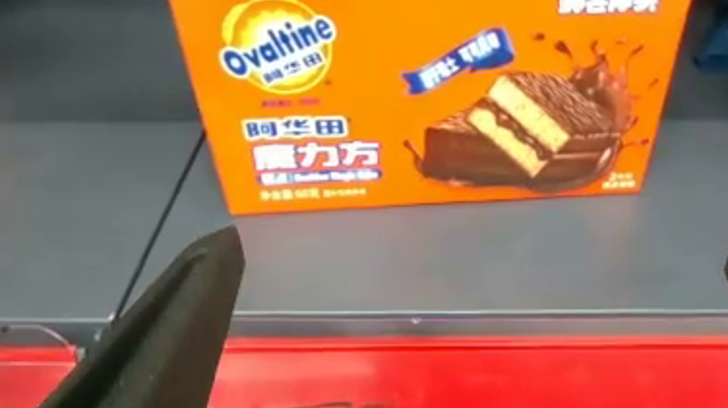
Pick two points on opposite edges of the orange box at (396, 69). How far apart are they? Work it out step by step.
Real span ≈ 18.7 cm
Edge pixels: (188, 69), (672, 69)
Span in the image = 672 - 188 = 484 px
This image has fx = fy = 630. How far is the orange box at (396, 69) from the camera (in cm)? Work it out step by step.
Distance from the camera = focal length · real span / span in the image = 630 · 18.7 / 484 = 24.3 cm
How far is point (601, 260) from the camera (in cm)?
25.7
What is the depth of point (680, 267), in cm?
25.4
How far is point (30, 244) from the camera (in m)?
0.255
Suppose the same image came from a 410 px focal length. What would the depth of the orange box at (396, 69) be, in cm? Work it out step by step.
Distance from the camera = focal length · real span / span in the image = 410 · 18.7 / 484 = 15.8 cm
